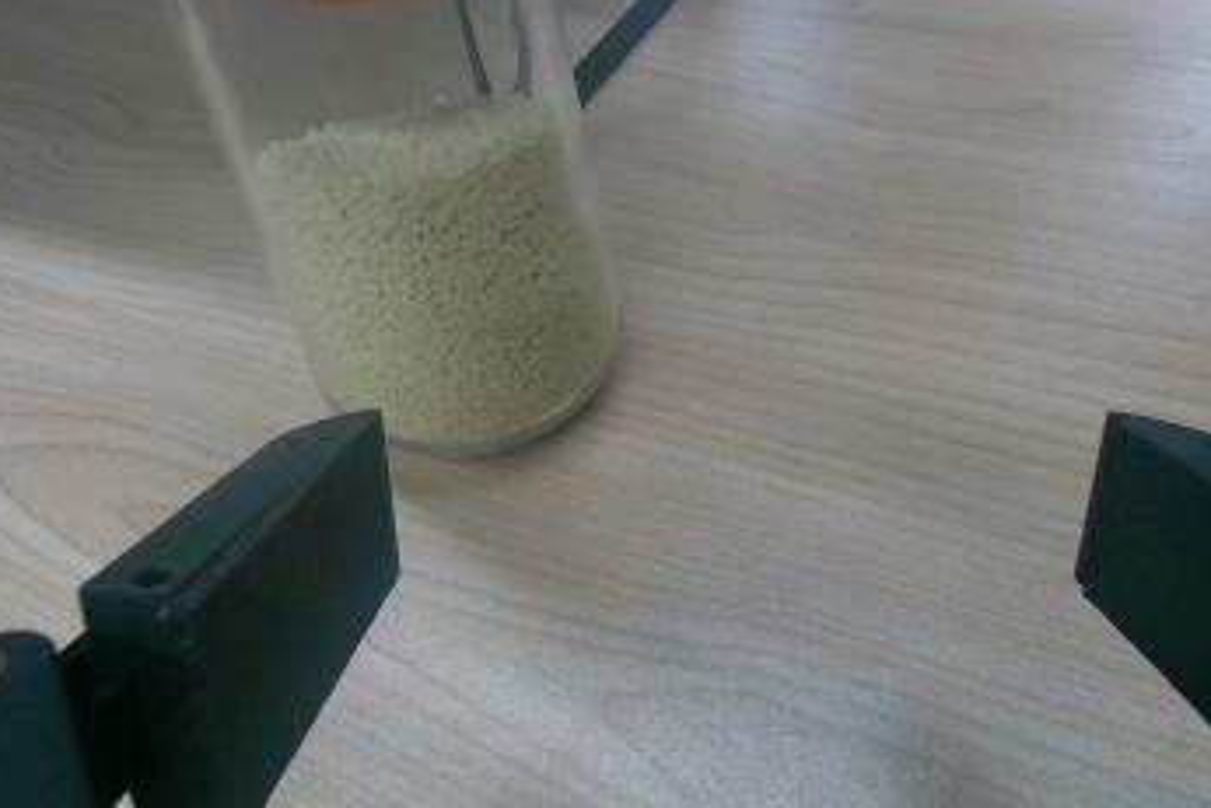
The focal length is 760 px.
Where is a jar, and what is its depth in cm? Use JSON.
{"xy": [386, 82], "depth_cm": 8.4}
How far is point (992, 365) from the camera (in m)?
0.129
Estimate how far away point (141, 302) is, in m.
0.149
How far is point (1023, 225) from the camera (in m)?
0.152
